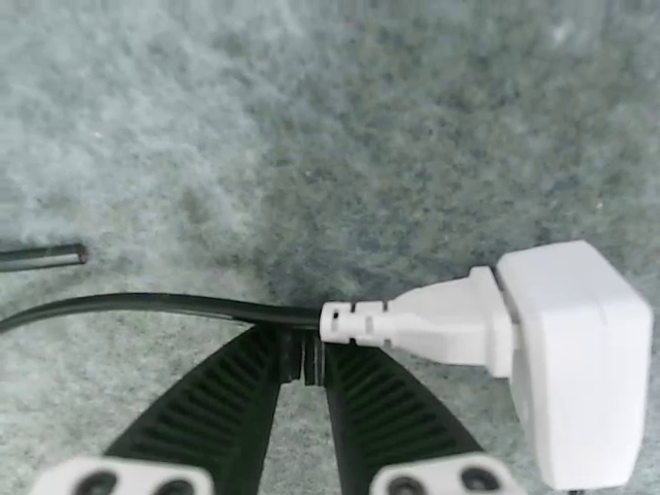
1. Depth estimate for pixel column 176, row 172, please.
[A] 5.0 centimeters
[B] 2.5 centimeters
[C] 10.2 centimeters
[C] 10.2 centimeters
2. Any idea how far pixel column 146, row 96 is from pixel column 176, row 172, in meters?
0.016 meters.
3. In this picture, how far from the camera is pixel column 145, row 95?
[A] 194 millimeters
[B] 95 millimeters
[B] 95 millimeters
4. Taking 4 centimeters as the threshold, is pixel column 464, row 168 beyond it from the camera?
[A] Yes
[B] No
[A] Yes
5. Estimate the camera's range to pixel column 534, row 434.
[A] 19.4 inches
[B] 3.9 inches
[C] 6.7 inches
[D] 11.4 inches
[B] 3.9 inches
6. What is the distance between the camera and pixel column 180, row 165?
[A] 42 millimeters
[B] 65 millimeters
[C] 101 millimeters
[C] 101 millimeters
